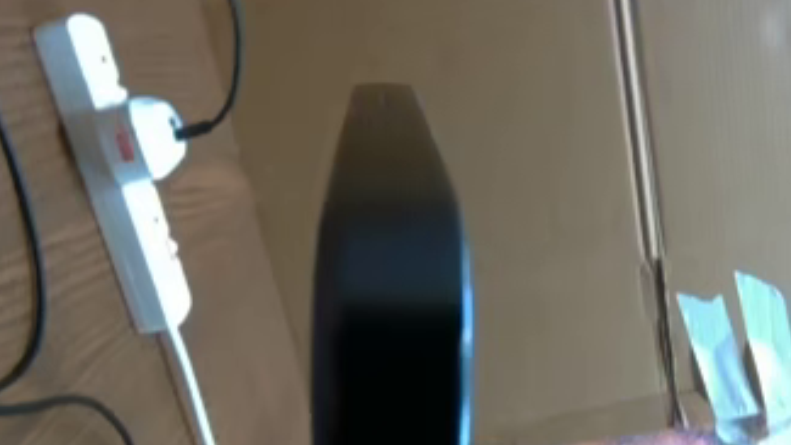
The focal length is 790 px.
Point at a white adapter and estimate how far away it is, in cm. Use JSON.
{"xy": [120, 125], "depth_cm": 48.0}
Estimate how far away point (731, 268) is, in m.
0.902
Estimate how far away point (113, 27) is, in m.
0.601
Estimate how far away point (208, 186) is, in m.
0.756
